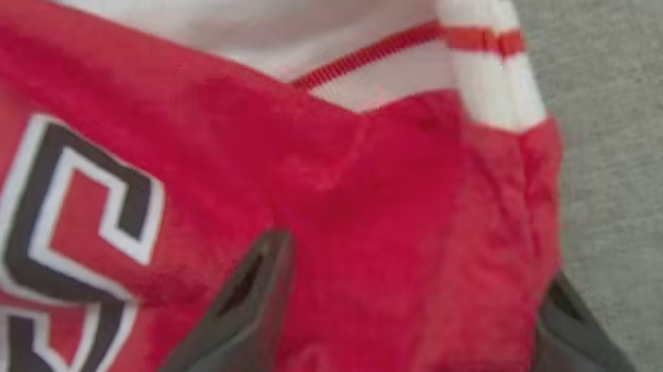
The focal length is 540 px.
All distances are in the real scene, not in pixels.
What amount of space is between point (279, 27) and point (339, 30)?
13 mm

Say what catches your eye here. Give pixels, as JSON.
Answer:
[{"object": "red jersey", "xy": [379, 220]}]

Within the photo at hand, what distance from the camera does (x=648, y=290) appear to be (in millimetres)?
98

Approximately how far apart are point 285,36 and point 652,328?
0.093 meters

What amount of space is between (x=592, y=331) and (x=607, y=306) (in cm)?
2.6

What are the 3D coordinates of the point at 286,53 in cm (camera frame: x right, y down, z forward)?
(-0.9, -2.8, 11.5)

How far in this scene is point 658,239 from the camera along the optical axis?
3.96 inches

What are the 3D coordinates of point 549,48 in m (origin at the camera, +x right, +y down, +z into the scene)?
(0.049, -0.031, 0.119)

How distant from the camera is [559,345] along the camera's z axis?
76 mm

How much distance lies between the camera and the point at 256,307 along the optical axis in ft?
0.283

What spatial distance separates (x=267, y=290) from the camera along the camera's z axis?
90mm

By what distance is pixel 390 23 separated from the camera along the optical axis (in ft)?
0.360

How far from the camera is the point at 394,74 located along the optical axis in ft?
0.364

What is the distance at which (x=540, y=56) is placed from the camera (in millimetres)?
119
